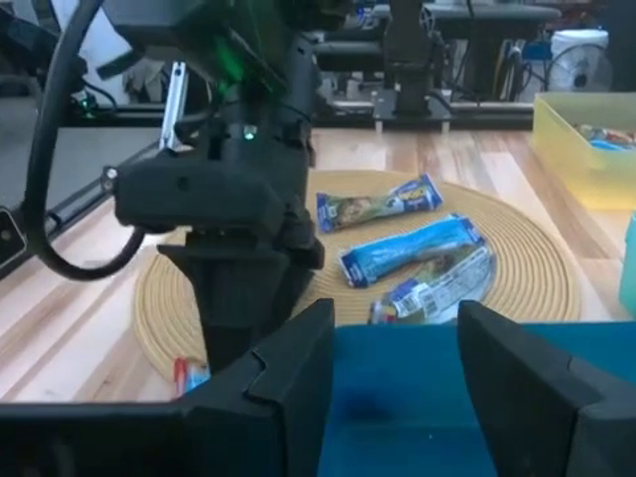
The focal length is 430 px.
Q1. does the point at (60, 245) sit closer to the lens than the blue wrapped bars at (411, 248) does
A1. No

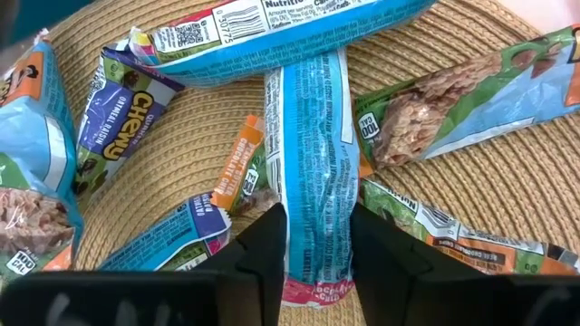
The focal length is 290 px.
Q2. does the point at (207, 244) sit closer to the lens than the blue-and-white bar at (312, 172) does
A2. No

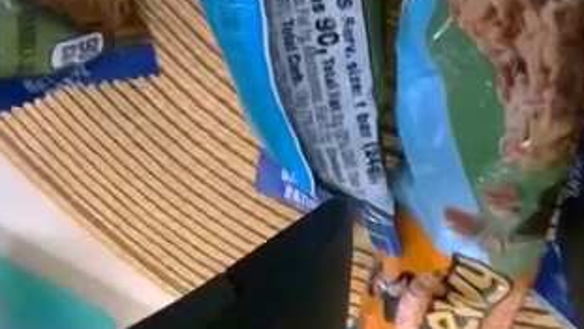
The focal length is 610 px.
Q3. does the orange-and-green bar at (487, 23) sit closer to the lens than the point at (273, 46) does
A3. Yes

